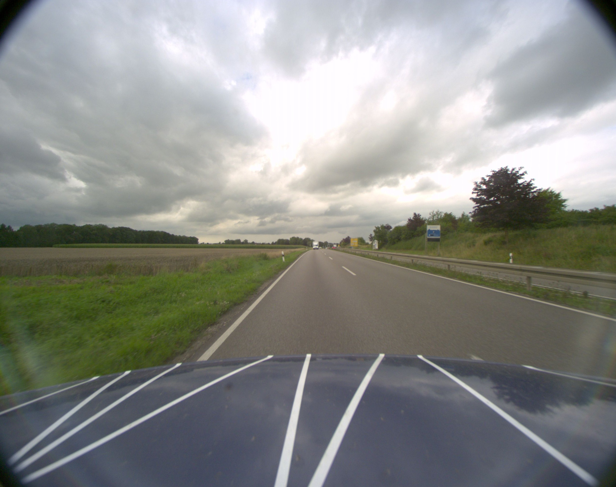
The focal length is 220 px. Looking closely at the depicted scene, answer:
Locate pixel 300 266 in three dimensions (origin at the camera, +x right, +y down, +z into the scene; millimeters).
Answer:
(-660, 1565, 16561)

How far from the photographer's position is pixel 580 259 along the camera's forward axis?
16.6 m

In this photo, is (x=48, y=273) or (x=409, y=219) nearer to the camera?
(x=48, y=273)

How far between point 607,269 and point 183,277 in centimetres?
2605

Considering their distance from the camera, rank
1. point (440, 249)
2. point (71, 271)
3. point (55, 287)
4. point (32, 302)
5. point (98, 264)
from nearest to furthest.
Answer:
1. point (32, 302)
2. point (55, 287)
3. point (71, 271)
4. point (98, 264)
5. point (440, 249)

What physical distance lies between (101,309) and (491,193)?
34.8m

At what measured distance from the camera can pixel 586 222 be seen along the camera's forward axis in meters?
22.6

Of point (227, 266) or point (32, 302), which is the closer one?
point (32, 302)

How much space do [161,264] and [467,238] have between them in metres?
44.5

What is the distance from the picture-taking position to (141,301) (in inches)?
252

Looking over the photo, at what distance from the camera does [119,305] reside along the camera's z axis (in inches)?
227

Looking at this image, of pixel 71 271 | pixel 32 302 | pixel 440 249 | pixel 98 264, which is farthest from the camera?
pixel 440 249

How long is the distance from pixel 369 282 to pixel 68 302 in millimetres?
9536

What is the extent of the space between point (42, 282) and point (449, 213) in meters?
72.1

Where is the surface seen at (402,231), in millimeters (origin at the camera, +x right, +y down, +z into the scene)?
(30368, -4620, 70530)

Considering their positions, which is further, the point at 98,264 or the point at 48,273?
the point at 98,264

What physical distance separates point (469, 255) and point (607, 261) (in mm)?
14173

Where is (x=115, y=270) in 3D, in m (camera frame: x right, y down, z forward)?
(-9.84, 1.23, 10.98)

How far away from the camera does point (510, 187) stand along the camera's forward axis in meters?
23.9

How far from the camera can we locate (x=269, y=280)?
34.0ft

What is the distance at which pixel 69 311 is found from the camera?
488cm

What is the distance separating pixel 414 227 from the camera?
6253 cm

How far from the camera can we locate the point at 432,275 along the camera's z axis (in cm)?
1115
